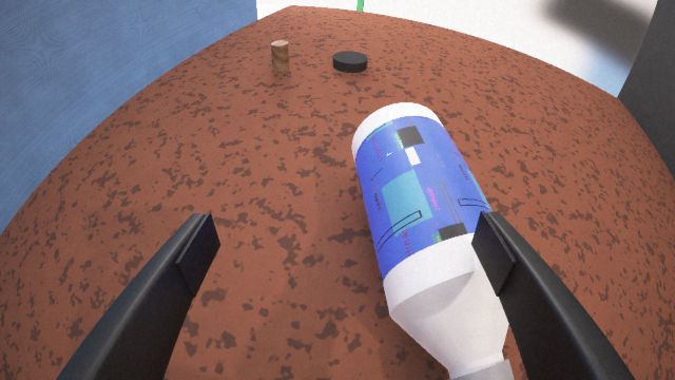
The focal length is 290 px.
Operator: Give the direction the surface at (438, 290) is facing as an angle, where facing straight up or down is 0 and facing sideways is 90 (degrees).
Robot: Approx. 49 degrees.
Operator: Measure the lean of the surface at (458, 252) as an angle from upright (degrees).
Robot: Approx. 72 degrees.
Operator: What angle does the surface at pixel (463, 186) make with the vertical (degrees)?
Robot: Approx. 78 degrees.
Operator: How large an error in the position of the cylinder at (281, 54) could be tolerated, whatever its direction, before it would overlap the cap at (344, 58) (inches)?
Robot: Approx. 2.3in.
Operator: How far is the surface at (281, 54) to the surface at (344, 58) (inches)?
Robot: Approx. 3.3in.
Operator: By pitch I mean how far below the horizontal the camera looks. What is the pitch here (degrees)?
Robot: Approx. 49 degrees.
